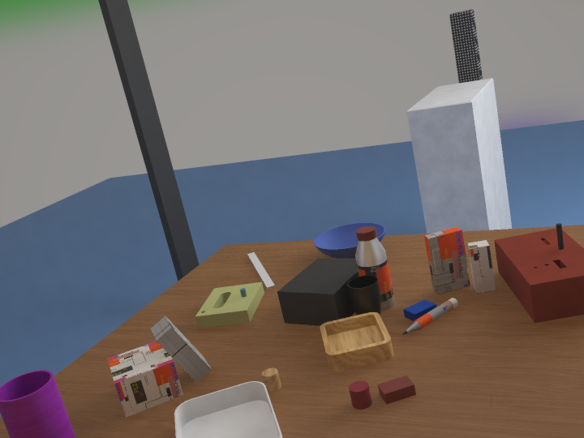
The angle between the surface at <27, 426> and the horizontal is 90 degrees.
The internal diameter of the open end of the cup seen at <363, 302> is 43 mm.
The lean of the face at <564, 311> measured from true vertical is 0 degrees.
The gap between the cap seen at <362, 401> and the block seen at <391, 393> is 13 mm.
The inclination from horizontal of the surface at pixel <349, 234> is 48 degrees.
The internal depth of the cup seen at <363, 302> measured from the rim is 56 mm.
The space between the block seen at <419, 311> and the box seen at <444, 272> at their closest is 43 mm.
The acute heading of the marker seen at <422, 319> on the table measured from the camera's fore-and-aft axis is 56 degrees.
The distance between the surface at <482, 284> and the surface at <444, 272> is 59 mm.
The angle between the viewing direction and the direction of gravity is 74 degrees.
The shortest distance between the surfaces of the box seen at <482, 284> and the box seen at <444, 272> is 7 mm.
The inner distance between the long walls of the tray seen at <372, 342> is 73 mm.
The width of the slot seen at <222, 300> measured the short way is 20 mm.
